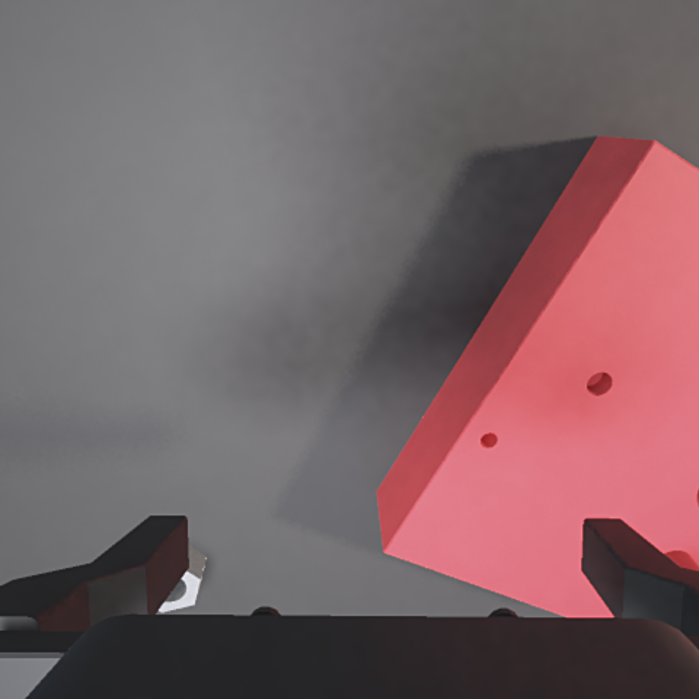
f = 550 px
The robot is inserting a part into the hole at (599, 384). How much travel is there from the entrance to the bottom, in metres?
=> 0.008
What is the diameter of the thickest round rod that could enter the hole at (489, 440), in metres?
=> 0.006
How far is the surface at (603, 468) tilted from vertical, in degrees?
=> 90
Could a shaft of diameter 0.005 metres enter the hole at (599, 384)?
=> Yes
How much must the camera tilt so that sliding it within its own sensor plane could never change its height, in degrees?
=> 23
